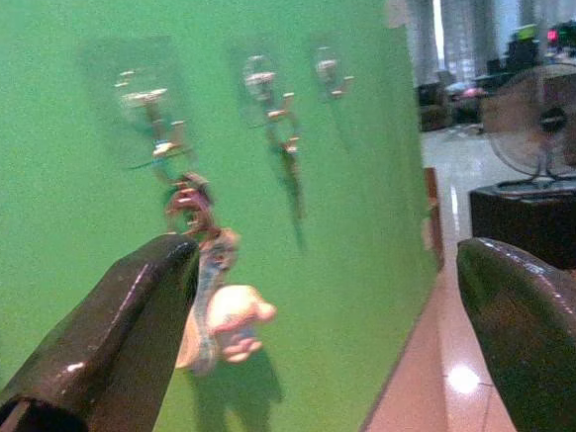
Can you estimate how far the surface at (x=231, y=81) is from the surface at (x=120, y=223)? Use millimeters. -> 111mm
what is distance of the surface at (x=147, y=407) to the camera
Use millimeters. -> 74mm
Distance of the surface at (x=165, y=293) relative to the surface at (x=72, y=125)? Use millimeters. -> 123mm
